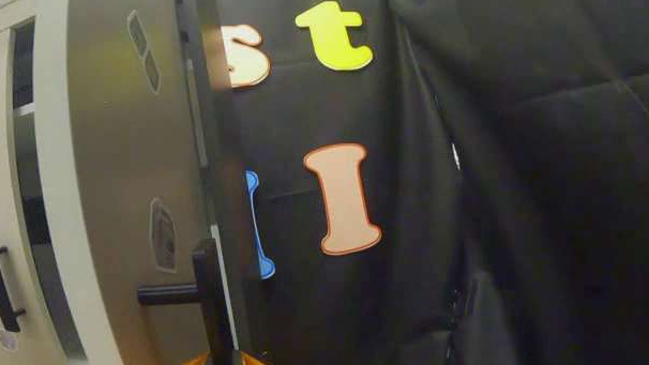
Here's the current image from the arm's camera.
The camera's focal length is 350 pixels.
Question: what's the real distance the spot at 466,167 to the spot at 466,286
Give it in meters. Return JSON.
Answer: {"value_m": 0.38}

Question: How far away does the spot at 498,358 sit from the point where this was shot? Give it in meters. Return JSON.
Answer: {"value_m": 0.77}

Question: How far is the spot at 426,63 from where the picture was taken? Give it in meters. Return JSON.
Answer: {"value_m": 0.94}

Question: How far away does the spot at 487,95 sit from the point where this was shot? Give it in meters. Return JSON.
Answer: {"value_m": 0.73}

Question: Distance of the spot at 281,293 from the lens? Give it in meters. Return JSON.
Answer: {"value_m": 0.85}

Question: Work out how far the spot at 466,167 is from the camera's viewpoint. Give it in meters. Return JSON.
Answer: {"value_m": 0.91}

